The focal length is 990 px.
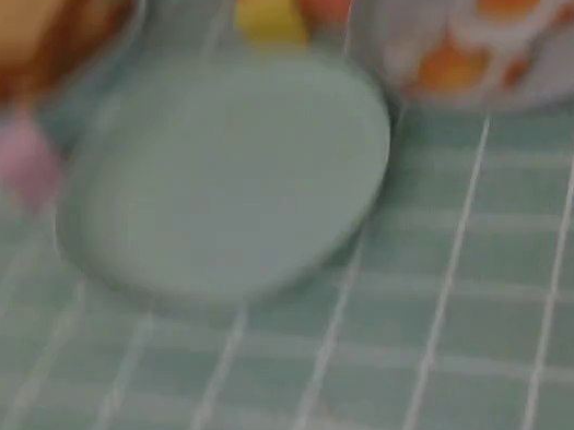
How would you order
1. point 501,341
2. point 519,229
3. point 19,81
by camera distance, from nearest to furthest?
point 501,341
point 519,229
point 19,81

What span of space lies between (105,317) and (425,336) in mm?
169

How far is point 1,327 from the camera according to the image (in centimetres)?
52.7

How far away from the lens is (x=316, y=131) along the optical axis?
1.755ft

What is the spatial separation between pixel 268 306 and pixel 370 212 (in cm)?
6.9

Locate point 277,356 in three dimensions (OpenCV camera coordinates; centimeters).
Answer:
(-0.4, 6.5, 45.6)

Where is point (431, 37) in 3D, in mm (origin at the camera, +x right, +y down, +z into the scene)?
(80, -98, 543)

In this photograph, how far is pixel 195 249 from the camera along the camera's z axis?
51.1cm

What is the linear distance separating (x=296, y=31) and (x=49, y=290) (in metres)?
0.203

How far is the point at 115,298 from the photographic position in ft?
1.677

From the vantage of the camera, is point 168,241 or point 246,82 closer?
point 168,241

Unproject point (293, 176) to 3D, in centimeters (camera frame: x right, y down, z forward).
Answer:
(0.3, -2.0, 52.0)

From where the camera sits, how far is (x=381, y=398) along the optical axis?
16.66 inches

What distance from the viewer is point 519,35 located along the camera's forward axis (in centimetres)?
51.8

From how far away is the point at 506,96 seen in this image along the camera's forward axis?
19.54 inches

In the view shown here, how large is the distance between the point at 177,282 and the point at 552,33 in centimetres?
23.6

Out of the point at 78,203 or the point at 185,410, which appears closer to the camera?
the point at 185,410

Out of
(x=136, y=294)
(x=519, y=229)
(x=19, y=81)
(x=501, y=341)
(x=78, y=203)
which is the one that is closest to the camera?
(x=501, y=341)

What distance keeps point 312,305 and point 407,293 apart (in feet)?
0.152

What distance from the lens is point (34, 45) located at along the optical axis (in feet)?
1.992

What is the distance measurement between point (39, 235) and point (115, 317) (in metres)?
0.089

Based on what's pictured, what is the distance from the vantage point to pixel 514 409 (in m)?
0.399

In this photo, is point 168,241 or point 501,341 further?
point 168,241
